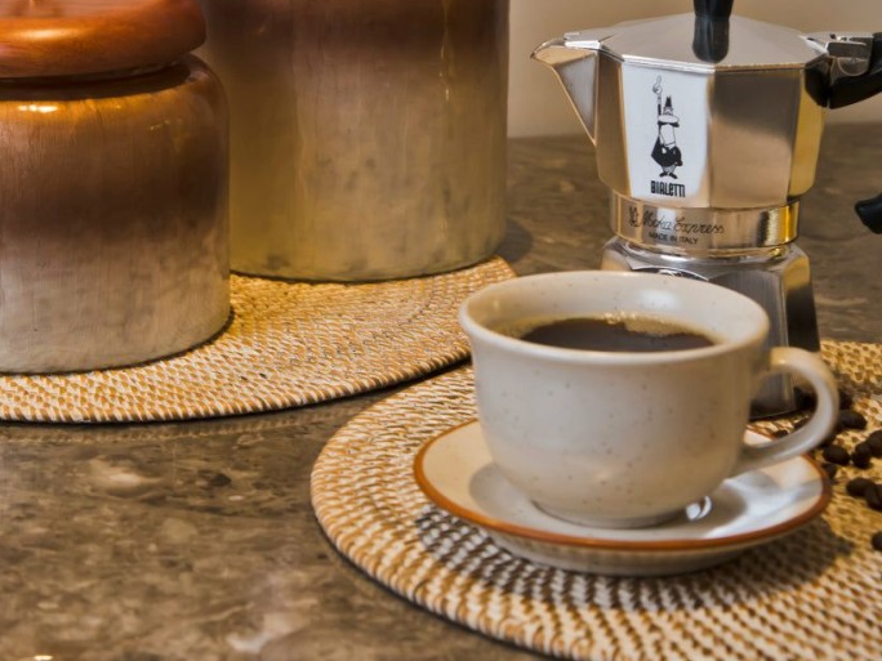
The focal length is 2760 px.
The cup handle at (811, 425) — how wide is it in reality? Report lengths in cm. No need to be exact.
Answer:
3 centimeters
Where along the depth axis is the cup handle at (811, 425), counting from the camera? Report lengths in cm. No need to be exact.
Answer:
87 centimeters
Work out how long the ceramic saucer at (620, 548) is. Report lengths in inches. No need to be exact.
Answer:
5 inches
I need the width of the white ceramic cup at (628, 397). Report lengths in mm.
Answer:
78 millimeters
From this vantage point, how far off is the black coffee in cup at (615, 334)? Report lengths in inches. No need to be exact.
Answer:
36 inches
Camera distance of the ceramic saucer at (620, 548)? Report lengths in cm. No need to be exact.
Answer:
85 centimeters
